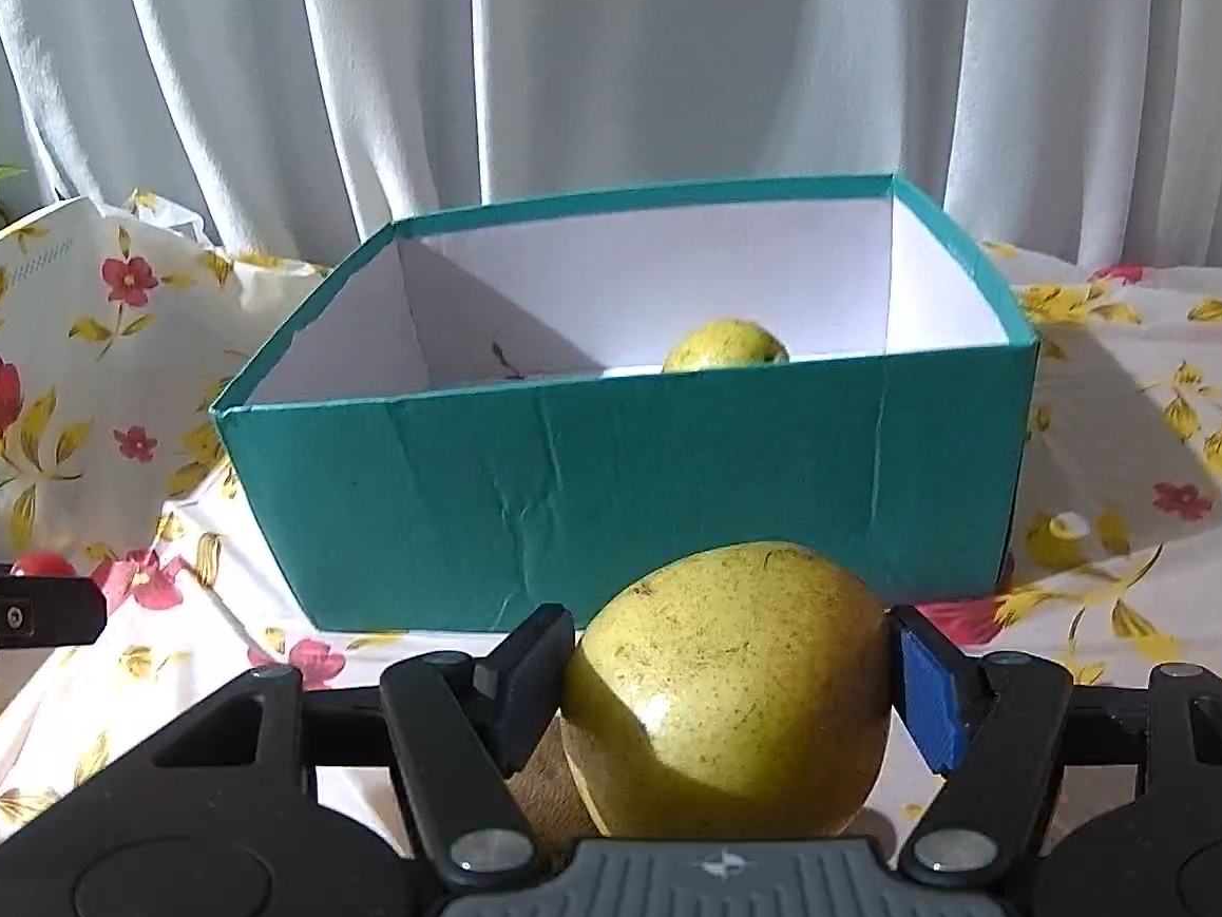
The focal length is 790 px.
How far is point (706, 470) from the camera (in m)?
0.249
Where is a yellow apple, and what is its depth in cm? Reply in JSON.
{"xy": [727, 691], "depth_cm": 10.8}
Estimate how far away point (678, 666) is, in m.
0.112
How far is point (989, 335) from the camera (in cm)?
28.5
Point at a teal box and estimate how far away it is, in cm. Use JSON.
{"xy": [458, 439], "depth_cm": 23.8}
